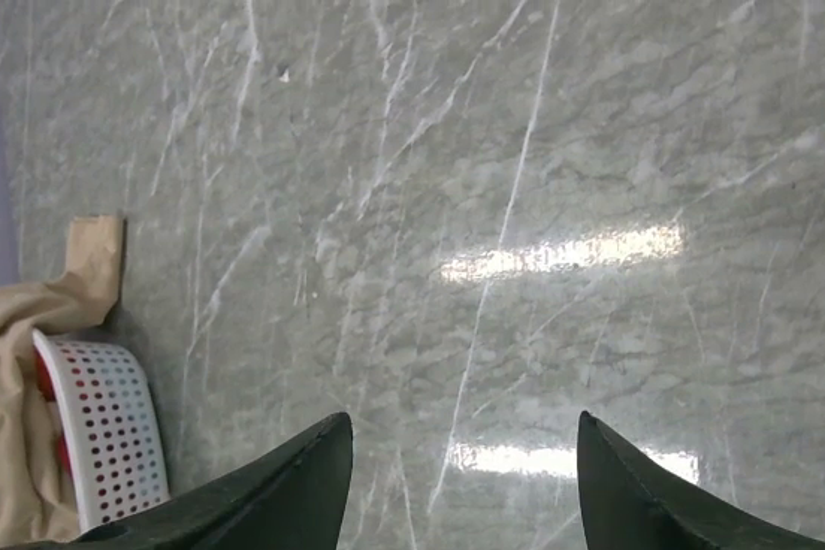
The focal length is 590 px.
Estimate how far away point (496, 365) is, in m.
0.346
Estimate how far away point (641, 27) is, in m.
0.285
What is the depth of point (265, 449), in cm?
47.0
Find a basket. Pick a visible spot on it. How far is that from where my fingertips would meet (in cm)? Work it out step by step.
Where the fingertips would meet: pixel (461, 429), depth: about 14.9 cm
Basket: pixel (100, 384), depth: about 50.1 cm
Forward = object depth - fingertip depth = 50.1 - 14.9 = 35.2 cm
Right of the fingertips: about -32.3 cm
Down from the fingertips: about 0.6 cm
Distance = sqrt(forward^2 + right^2 + down^2) = sqrt(35.2^2 + (-32.3)^2 + 0.6^2) = 47.8 cm
